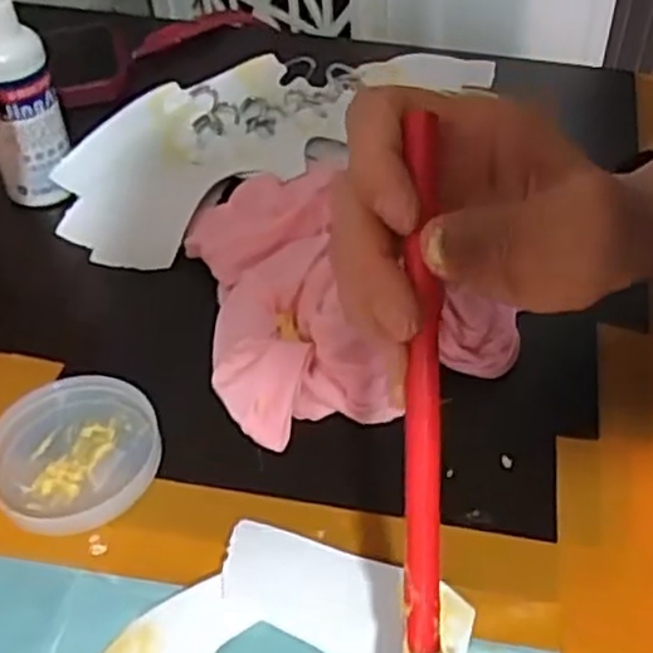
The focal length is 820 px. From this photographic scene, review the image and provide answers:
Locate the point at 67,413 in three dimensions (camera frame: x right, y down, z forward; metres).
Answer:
(-0.109, 0.036, 0.366)

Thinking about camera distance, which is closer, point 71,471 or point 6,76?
point 71,471

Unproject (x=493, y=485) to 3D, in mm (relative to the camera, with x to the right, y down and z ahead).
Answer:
(69, 65, 341)

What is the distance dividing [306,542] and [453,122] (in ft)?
0.559

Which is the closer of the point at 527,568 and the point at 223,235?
the point at 527,568

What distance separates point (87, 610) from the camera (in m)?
0.314

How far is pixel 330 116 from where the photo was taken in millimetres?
474

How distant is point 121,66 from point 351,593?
39.6 cm

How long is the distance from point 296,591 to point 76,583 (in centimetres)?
8.1

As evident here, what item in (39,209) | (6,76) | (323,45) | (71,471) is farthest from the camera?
(323,45)

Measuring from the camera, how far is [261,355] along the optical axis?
0.368 m

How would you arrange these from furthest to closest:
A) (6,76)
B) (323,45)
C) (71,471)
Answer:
(323,45) → (6,76) → (71,471)

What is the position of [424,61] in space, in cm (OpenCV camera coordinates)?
(5.9, -15.9, 47.8)

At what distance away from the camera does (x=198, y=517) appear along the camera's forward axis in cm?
33.8

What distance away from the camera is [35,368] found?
1.283 ft

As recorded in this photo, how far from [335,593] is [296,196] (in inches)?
7.47

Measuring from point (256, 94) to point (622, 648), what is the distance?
0.373 metres

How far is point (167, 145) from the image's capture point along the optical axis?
0.449 m

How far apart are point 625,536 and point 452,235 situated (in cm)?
16.0

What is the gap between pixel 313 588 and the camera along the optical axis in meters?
0.312

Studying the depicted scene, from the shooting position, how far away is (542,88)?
0.547 metres

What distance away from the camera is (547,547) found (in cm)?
32.0

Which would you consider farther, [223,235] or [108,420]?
[223,235]
